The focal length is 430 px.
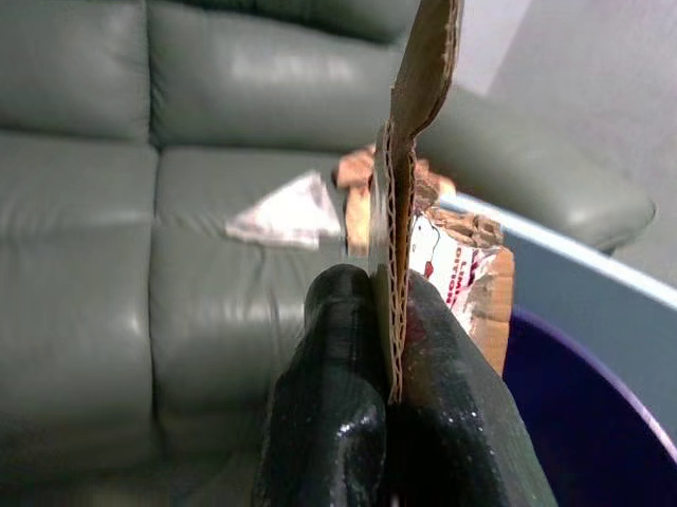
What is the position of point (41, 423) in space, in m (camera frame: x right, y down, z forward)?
(-0.318, 0.180, 0.448)

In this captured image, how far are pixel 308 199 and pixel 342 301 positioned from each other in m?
0.680

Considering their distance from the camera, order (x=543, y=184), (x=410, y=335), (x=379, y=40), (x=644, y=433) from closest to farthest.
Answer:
1. (x=410, y=335)
2. (x=644, y=433)
3. (x=543, y=184)
4. (x=379, y=40)

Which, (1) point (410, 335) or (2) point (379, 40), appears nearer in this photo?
(1) point (410, 335)

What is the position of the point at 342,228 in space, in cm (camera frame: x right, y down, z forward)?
(-0.2, -3.9, 72.2)

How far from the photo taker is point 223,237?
0.621m

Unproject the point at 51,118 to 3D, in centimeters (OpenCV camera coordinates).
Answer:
(-54.3, -24.8, 79.1)

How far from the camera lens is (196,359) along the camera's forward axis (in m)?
0.489

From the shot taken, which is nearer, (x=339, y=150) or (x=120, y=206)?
(x=120, y=206)

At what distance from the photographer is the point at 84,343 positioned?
45.0 cm

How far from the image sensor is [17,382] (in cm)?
42.1

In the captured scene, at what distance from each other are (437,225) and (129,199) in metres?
0.621

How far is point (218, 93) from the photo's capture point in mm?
814

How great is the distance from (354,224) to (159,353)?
371 mm

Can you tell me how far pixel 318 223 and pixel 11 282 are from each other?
41.3cm

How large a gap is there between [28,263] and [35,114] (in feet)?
1.454

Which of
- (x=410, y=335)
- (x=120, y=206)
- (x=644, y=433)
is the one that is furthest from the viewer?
(x=120, y=206)

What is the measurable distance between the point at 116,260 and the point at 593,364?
1.744 ft

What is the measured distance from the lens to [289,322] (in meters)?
0.529

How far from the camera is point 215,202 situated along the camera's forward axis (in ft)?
2.254

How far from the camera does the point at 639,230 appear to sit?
75.1cm

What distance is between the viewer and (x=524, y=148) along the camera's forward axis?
32.45 inches

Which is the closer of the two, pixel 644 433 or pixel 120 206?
pixel 644 433
